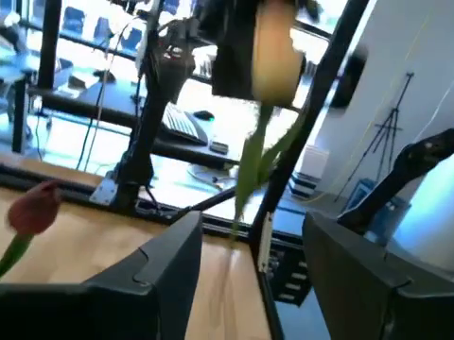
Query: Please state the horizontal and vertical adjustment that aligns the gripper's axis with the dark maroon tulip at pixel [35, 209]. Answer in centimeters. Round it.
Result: left: 16 cm; down: 5 cm
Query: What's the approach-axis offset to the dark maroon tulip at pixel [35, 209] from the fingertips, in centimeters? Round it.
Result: 11 cm
